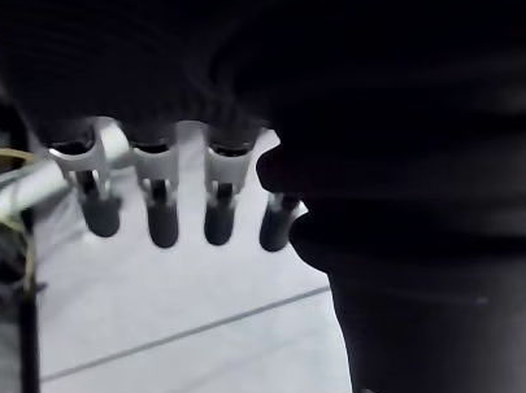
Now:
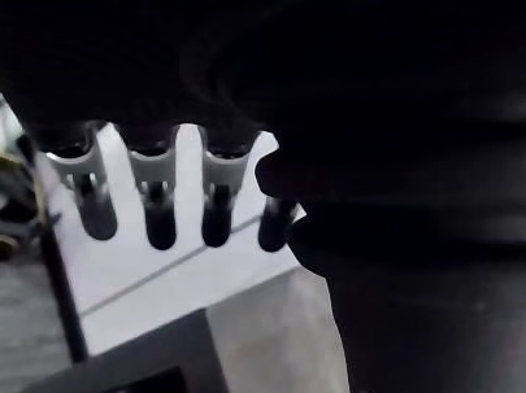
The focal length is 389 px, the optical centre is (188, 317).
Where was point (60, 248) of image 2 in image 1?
[38, 314]
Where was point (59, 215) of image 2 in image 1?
[44, 285]
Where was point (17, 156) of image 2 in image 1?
[17, 224]
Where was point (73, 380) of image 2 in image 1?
out of view
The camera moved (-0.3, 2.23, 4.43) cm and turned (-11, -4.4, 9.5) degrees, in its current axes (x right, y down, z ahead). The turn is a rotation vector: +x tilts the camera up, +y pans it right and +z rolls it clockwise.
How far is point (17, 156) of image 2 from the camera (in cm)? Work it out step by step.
Same point in image 1: (17, 224)
Lens distortion: small
Corrected for the turn = (17, 224) rotated by (11, 4.4, -9.5) degrees = (23, 174)
Parallax in y = 174 − 156 = 18 px
Pixels from centre = 174 − 317 = -143 px
Depth = (focal length × move down − pixels from centre × move ahead) ÷ parallax = (389 × 2.23 − (-143) × 4.43) ÷ 18 = (867.47 − (-633.49)) ÷ 18 = 1500.96 ÷ 18 = 83.4 cm
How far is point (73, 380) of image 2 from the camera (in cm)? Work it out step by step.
Same point in image 1: out of view, so can't triangulate
Estimated depth ≈ 15.3 cm
